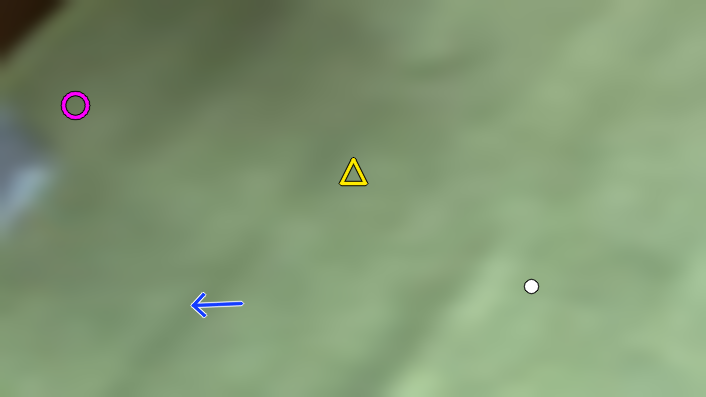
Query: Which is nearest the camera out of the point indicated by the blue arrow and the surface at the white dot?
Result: point indicated by the blue arrow
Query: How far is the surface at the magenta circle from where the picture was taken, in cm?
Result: 22.8
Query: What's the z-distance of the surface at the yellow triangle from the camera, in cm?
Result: 25.8
